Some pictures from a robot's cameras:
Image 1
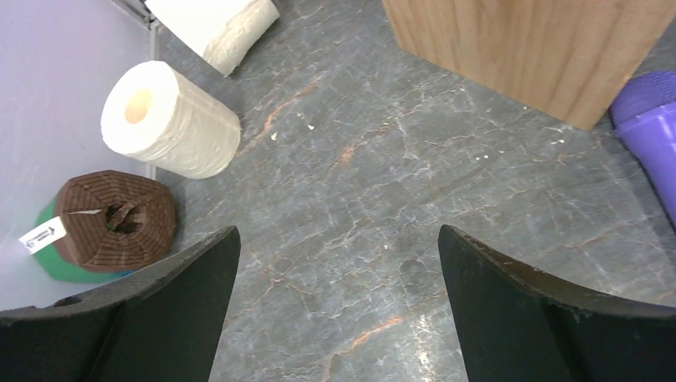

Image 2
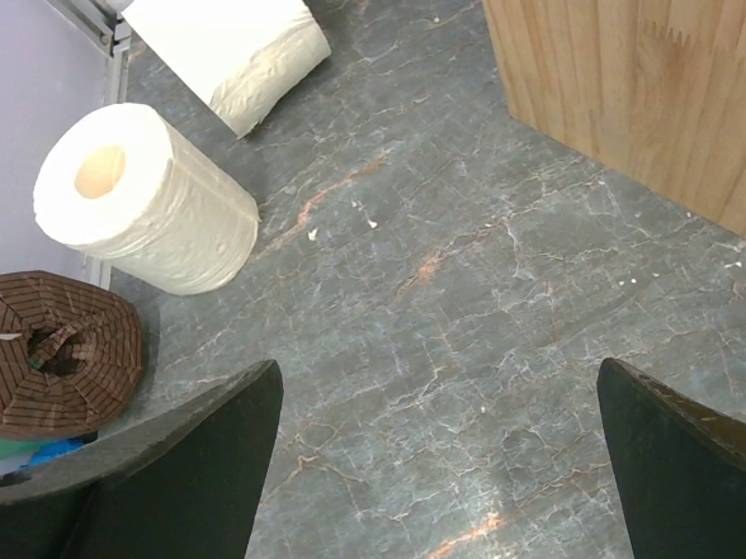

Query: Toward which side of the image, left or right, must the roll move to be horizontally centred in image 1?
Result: right
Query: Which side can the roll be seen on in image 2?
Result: left
